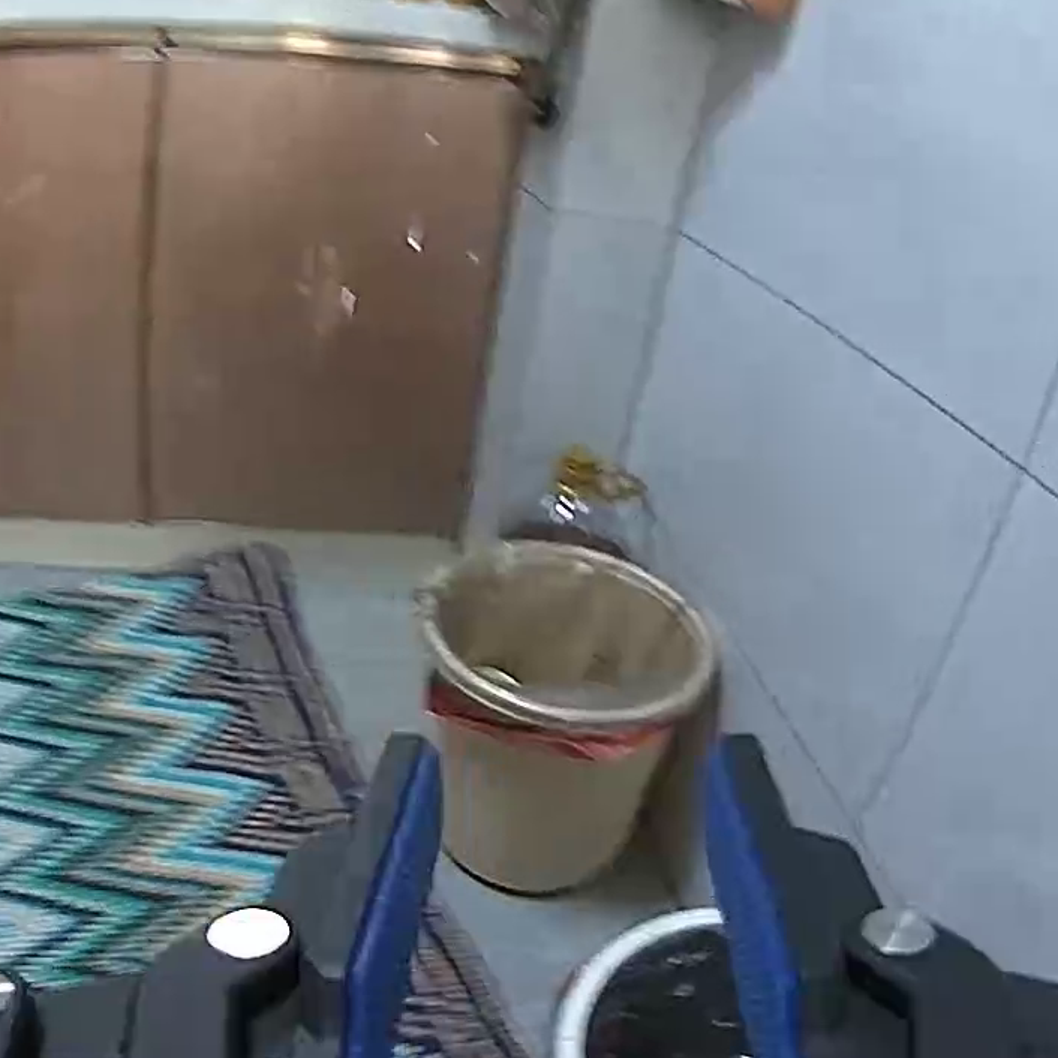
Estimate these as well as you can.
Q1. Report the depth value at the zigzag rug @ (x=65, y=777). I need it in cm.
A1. Roughly 33.6 centimetres.

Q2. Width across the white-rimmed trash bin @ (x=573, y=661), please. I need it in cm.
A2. Probably around 23.7 centimetres.

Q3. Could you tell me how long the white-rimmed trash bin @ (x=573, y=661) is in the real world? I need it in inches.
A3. Best guess, 13.7 inches.

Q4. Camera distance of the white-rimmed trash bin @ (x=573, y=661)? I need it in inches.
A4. I'd say 39.1 inches.

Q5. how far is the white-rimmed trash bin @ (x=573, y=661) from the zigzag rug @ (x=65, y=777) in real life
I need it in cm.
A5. approx 69.3 centimetres

